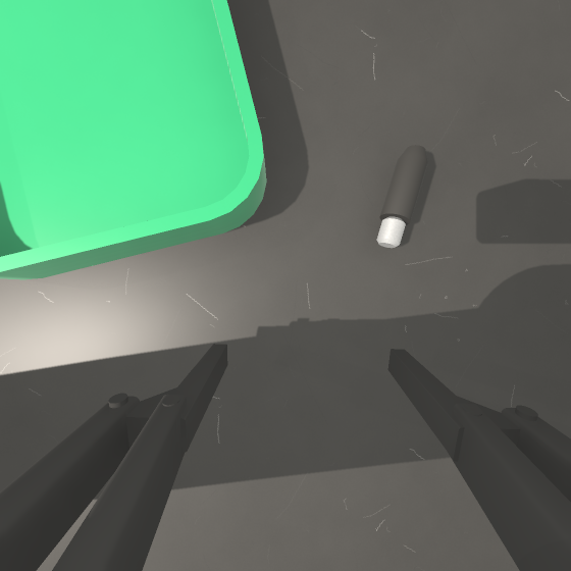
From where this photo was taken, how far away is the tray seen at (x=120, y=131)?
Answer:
The tray seen at (x=120, y=131) sits about 0.133 m away.
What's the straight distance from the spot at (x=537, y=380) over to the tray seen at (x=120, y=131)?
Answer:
Roughly 0.264 m in a straight line.
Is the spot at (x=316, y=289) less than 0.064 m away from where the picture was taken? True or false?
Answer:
False
